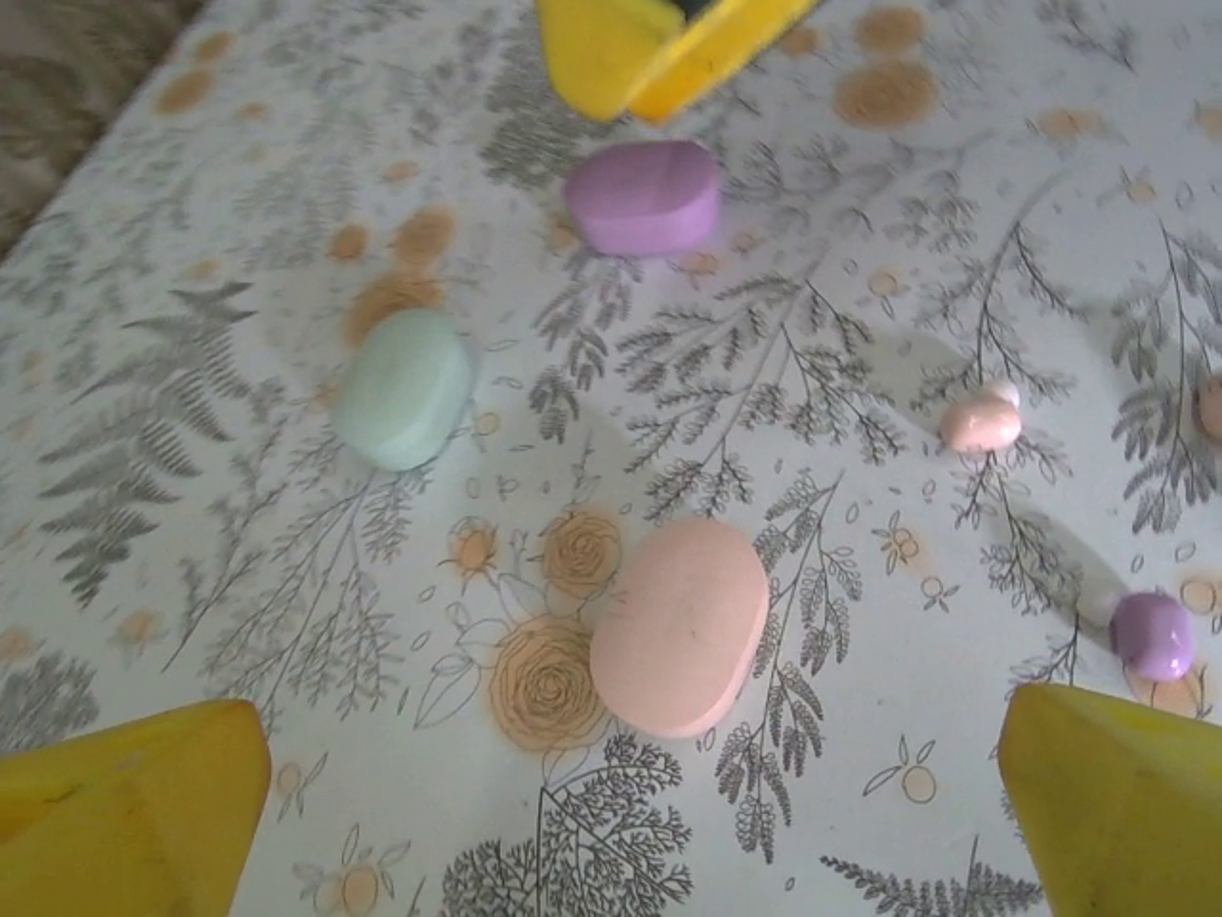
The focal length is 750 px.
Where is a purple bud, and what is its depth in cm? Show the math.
Pixel: (1152, 635)
Edges: (1144, 593), (1157, 682)
Apparent size = √((1157 - 1144)² + (682 - 593)²) = 90 px
Physical size ≈ 2.1 cm
Depth = focal length · physical size / apparent size = 750 · 2.1 / 90 = 17.5 cm
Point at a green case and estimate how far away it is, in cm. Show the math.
Pixel: (403, 390)
Edges: (369, 462), (444, 311)
Apparent size = √((444 - 369)² + (462 - 311)²) = 169 px
Physical size ≈ 6.1 cm
Depth = focal length · physical size / apparent size = 750 · 6.1 / 169 = 27.1 cm
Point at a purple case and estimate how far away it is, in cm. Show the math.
Pixel: (644, 195)
Edges: (564, 199), (718, 199)
Apparent size = 718 - 564 = 154 px
Physical size ≈ 5.8 cm
Depth = focal length · physical size / apparent size = 750 · 5.8 / 154 = 28.2 cm
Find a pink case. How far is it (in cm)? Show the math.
Pixel: (682, 625)
Edges: (633, 727), (732, 528)
Apparent size = √((732 - 633)² + (727 - 528)²) = 222 px
Physical size ≈ 5.8 cm
Depth = focal length · physical size / apparent size = 750 · 5.8 / 222 = 19.6 cm
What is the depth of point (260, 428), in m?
0.302
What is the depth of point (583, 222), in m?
0.277
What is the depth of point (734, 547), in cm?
20.2
